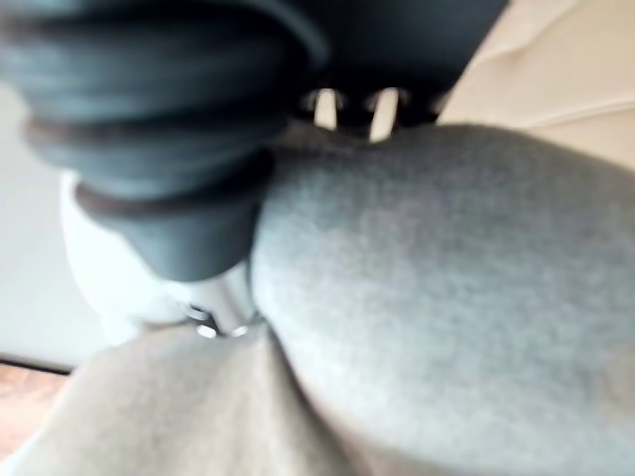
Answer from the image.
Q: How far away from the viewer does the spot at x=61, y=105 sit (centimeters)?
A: around 4.8 cm
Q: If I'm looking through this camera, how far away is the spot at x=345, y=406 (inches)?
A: around 2.6 in
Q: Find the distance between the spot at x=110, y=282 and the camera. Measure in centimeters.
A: around 10.3 cm
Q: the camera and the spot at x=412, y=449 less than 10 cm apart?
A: yes
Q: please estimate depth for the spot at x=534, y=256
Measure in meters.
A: around 0.061 m
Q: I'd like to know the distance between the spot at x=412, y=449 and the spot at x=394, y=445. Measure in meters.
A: around 0.004 m
